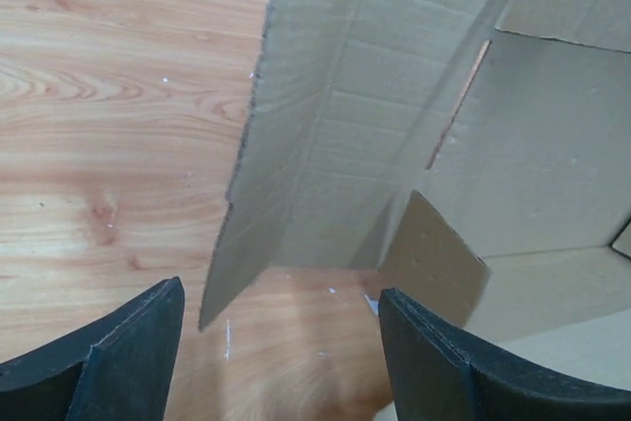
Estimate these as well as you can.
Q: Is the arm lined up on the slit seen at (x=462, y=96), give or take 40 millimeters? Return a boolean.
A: false
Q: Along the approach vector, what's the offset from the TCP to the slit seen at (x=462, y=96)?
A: 96 millimeters
